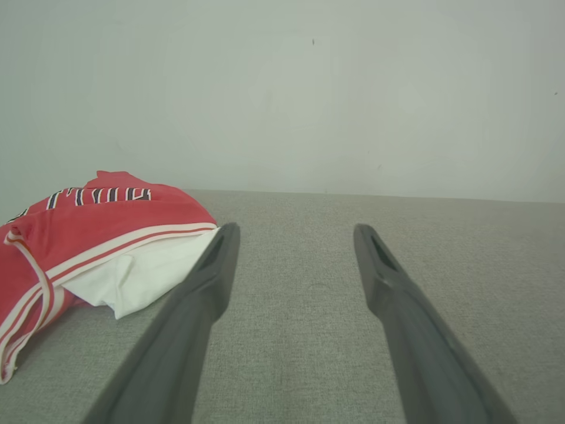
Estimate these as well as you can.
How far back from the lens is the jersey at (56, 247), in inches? about 9.4 in
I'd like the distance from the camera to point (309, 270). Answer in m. about 0.298 m
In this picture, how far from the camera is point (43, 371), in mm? about 200 mm
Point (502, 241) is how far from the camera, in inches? about 14.5 in
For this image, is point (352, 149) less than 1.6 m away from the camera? yes
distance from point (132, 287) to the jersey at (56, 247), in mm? about 73 mm
